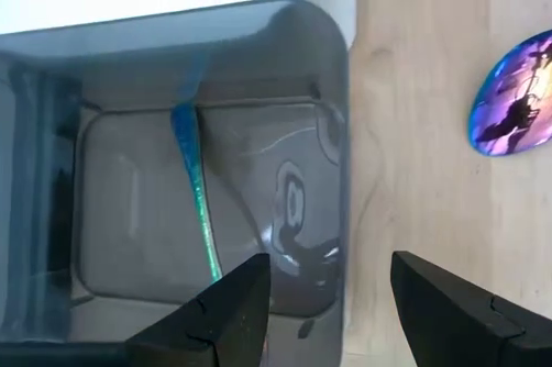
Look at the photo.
- claw tip to the iridescent utensil at (196, 188) distance (inches): 4.8
